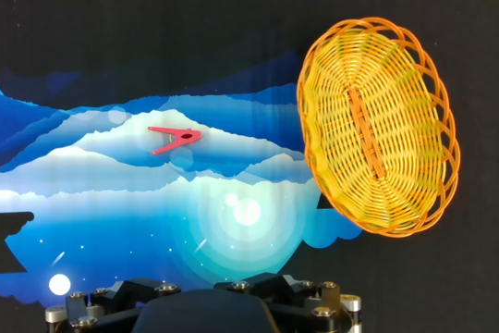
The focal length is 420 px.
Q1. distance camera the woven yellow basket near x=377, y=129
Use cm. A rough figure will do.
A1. 44 centimetres

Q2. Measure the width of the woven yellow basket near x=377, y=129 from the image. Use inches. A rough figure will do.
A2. 6 inches

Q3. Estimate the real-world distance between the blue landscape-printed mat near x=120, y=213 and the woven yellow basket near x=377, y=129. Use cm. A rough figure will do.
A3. 29 centimetres

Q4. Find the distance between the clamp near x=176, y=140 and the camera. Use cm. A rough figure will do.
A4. 44 centimetres

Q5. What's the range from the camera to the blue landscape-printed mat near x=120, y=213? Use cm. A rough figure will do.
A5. 45 centimetres

